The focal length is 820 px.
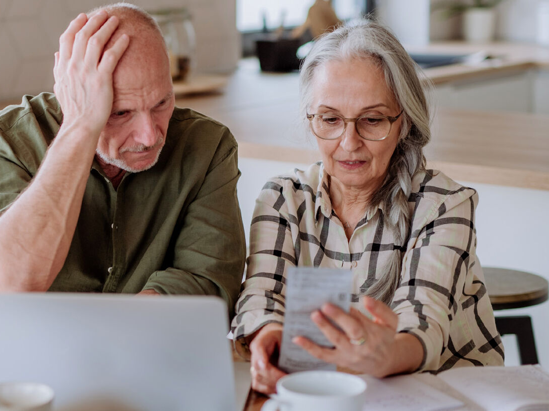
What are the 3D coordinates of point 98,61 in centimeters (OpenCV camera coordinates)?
(-28, -23, 128)

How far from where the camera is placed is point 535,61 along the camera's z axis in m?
3.82

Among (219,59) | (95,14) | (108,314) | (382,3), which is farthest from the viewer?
(382,3)

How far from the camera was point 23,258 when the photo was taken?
1229mm

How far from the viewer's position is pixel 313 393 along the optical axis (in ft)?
2.94

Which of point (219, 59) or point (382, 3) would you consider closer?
point (219, 59)

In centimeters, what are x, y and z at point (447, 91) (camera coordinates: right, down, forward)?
(69, -45, 329)

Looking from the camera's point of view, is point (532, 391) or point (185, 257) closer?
point (532, 391)

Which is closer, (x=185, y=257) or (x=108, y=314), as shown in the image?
(x=108, y=314)

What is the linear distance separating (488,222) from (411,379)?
1238 mm

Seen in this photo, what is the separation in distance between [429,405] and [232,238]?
0.53m

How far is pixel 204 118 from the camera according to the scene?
154 cm

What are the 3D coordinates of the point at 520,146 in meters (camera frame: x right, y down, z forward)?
(0.66, -0.16, 2.22)

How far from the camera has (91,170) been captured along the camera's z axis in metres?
1.43

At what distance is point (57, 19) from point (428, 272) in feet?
6.45

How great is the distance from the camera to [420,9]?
4597mm

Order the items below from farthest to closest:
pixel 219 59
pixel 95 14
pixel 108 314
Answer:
pixel 219 59, pixel 95 14, pixel 108 314

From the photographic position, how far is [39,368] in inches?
36.6

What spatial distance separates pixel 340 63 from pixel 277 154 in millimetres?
862

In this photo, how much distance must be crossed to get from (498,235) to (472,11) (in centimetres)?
278

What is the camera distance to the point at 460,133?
2427mm

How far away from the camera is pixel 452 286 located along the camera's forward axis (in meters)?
1.31

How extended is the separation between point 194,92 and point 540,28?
239cm
